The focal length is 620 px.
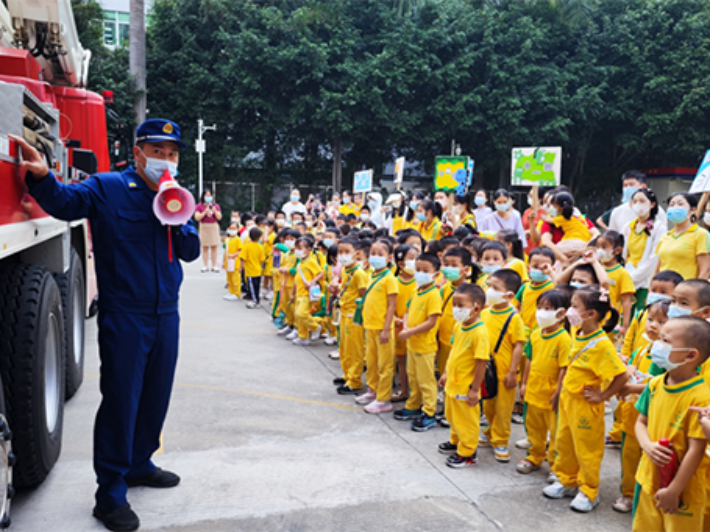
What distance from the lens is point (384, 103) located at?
1005 inches

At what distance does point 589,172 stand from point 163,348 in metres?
30.8

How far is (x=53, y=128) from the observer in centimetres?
397

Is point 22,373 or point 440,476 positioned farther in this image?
point 440,476

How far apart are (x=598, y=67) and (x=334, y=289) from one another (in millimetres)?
24492

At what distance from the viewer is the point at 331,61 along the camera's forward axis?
83.4ft

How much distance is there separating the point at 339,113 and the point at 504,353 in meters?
21.3

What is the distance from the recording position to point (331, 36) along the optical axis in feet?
82.8

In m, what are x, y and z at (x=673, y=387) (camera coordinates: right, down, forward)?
(1.43, 0.55, 2.84)

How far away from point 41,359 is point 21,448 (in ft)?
1.53

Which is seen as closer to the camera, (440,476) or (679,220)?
(440,476)

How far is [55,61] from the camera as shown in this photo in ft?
20.8

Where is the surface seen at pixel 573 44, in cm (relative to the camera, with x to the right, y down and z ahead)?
(955, -970, 2752)

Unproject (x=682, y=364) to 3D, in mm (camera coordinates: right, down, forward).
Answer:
(1450, 435, 2797)

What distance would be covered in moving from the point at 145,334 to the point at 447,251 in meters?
2.71

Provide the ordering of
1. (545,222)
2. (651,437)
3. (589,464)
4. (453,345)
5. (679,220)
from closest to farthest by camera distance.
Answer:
(651,437)
(589,464)
(453,345)
(679,220)
(545,222)

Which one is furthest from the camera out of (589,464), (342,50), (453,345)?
(342,50)

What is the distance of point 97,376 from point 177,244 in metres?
3.17

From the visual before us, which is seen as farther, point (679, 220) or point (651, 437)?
point (679, 220)

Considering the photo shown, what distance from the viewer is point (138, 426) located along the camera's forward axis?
3437mm

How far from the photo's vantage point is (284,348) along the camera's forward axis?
24.5 ft

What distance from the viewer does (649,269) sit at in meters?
5.74

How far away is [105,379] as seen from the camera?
3146mm
